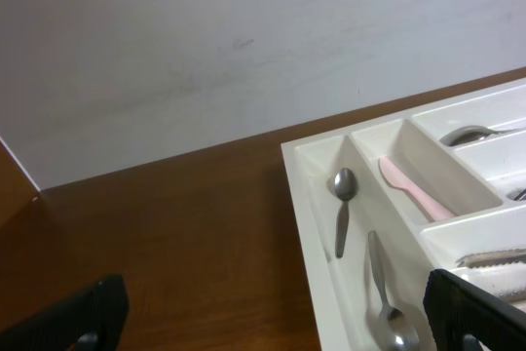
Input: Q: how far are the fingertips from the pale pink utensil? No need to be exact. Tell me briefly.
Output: Distance from the claw tips to the pale pink utensil is estimated at 32 cm.
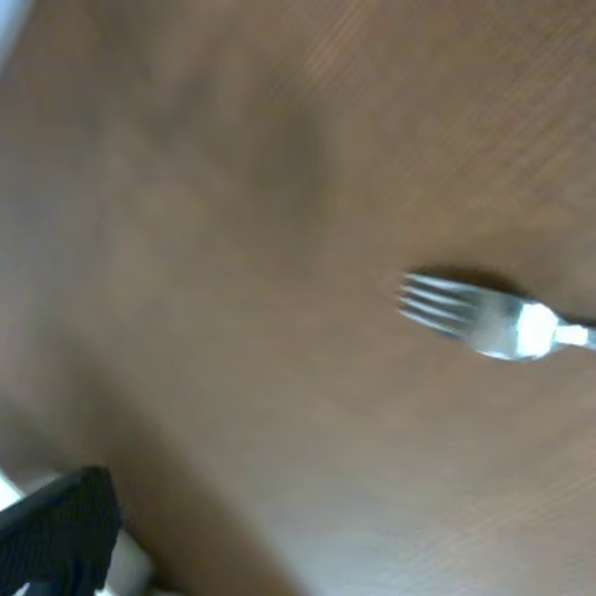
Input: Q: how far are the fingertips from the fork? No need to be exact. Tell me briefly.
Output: Distance from the claw tips to the fork is estimated at 14 cm.
